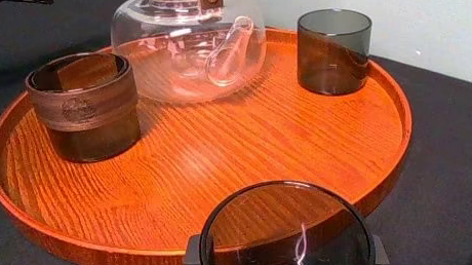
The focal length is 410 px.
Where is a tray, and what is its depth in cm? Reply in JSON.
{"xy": [246, 131], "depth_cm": 32.6}
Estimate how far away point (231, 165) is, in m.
0.29
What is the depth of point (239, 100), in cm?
36.9
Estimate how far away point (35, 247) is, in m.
0.23
